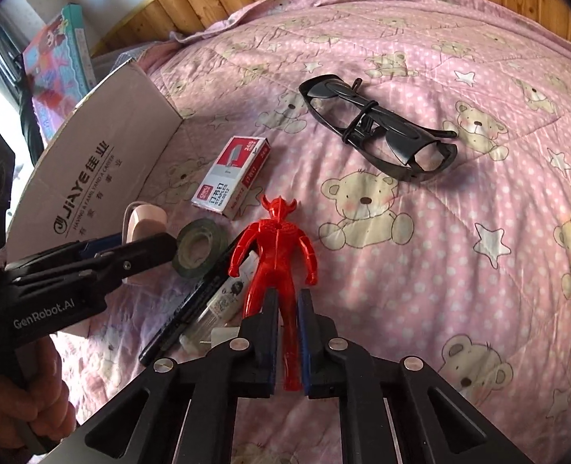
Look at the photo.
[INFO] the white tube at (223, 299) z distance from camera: 14.8 centimeters
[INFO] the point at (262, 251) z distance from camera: 12.7 centimeters
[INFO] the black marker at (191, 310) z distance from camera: 15.0 centimeters
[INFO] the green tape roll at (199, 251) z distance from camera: 17.7 centimeters
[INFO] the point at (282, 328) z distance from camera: 10.9 centimeters
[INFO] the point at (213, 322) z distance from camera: 14.6 centimeters
